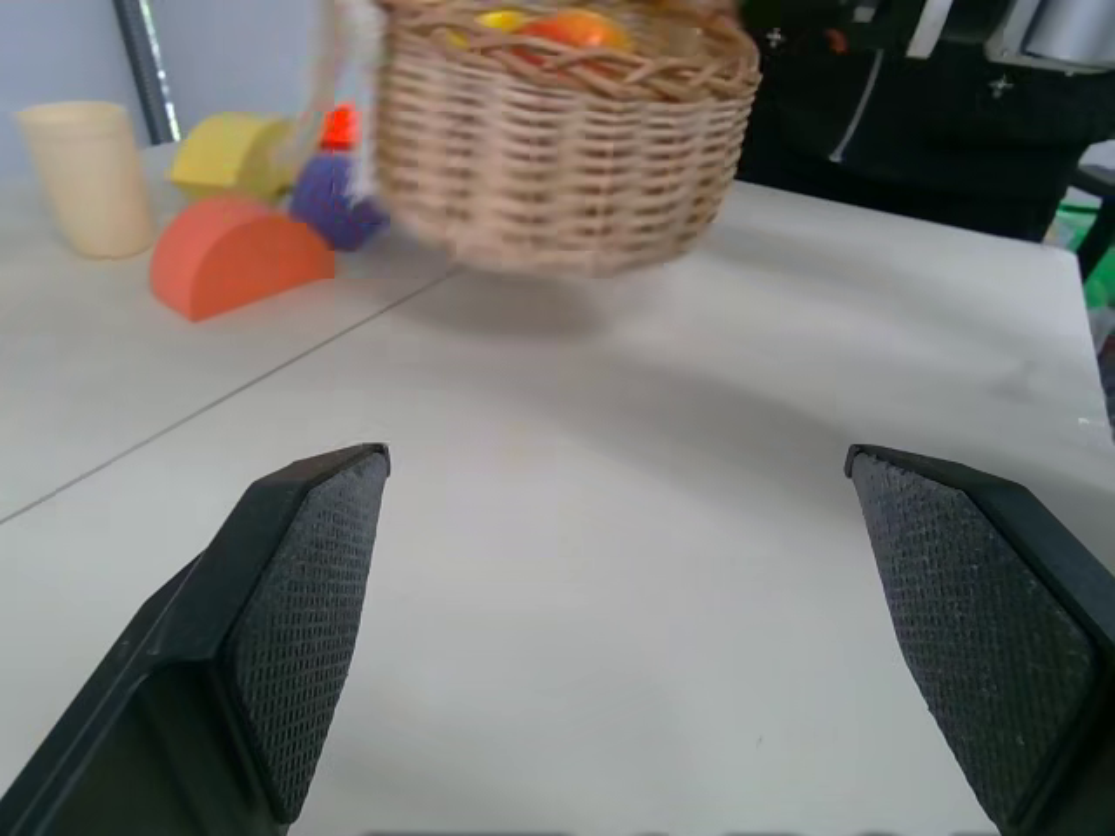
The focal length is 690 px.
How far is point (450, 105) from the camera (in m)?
0.27
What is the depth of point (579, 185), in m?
0.28
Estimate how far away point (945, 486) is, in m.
0.08
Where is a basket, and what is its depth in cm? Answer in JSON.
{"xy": [558, 138], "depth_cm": 26.3}
